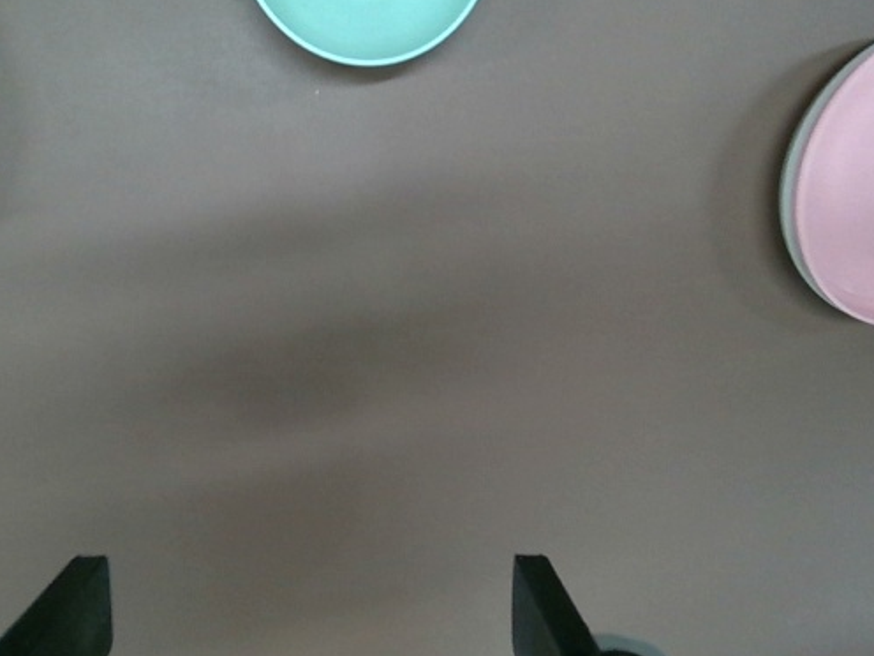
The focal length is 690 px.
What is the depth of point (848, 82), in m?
0.42
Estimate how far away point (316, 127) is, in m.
0.42
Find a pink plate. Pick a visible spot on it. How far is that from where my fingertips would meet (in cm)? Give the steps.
Where the fingertips would meet: at (313, 571), depth ≈ 16.4 cm
Pink plate: at (850, 168), depth ≈ 45.1 cm
Ahead = object depth - fingertip depth = 45.1 - 16.4 = 28.7 cm
Right of the fingertips ≈ 34.0 cm
Down from the fingertips ≈ -15.8 cm
Distance = sqrt(ahead^2 + right^2 + down^2) = sqrt(28.7^2 + 34.0^2 + (-15.8)^2) = 47.2 cm
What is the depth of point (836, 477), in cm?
53.0
